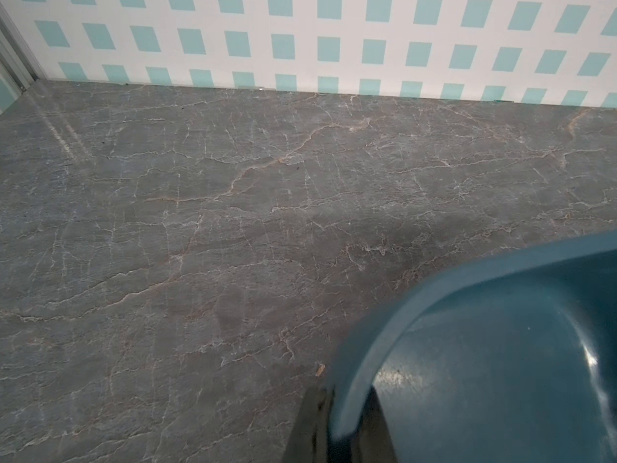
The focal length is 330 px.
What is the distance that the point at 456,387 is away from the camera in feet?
0.44

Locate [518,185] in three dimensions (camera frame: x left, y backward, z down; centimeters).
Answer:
(-22.1, -32.6, -4.6)

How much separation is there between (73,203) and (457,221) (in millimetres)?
361

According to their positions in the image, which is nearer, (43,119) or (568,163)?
(568,163)

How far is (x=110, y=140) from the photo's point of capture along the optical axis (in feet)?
1.24

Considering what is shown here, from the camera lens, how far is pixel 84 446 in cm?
21.0

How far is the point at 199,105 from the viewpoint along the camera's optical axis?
41.7 cm

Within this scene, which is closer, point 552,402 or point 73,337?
point 552,402

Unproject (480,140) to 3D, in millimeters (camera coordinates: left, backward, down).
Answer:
(-203, -368, -101)

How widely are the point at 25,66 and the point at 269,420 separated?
21.11 inches

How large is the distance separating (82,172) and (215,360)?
24.1 cm

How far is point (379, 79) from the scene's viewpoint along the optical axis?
0.44 m

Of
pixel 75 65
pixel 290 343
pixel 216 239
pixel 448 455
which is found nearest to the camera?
pixel 448 455

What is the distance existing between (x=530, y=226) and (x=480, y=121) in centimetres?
15.3

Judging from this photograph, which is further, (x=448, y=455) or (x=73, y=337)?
(x=73, y=337)

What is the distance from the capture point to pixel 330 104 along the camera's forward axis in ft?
1.35

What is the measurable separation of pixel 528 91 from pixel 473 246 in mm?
292

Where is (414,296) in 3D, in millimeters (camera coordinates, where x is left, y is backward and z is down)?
(-28, -83, 16)

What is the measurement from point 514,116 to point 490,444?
38.9cm

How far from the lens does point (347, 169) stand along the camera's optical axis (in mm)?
344

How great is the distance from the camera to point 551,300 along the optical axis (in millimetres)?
141

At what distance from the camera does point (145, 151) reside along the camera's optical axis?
36.6 centimetres

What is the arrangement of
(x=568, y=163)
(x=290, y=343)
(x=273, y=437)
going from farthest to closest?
1. (x=568, y=163)
2. (x=290, y=343)
3. (x=273, y=437)
